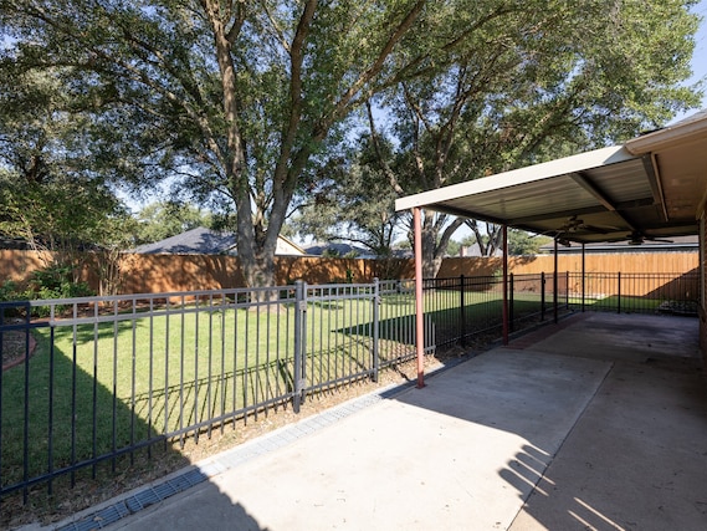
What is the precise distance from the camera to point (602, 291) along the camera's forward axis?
1859cm

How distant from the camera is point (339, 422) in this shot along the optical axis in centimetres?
395

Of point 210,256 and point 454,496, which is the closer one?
point 454,496

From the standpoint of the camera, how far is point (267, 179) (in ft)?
42.2

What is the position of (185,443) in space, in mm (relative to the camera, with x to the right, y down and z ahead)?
(-1498, 1582, 3369)

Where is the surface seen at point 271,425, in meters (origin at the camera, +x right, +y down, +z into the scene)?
(-0.82, 1.60, 3.82)

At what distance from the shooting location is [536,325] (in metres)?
10.0

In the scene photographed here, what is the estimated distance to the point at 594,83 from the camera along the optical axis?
1148 centimetres

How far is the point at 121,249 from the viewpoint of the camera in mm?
12559

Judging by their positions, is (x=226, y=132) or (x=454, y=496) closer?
(x=454, y=496)

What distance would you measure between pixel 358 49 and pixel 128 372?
319 inches

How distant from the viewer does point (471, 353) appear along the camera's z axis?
7052 mm

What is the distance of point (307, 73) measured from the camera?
31.1 feet

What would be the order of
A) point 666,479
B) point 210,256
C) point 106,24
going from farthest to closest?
point 210,256 > point 106,24 > point 666,479

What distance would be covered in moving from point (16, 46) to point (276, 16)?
21.5 feet

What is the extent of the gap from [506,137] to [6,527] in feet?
52.5

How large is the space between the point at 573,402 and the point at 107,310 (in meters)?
11.5

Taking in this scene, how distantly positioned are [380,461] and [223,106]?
38.2 ft

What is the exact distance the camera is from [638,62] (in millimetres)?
10618

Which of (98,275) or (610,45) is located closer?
(610,45)

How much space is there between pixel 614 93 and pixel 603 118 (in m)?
1.28

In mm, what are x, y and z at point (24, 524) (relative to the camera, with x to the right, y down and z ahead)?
(-2026, 1589, 2282)

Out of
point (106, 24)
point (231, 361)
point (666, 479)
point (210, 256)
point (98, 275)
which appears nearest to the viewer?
point (666, 479)
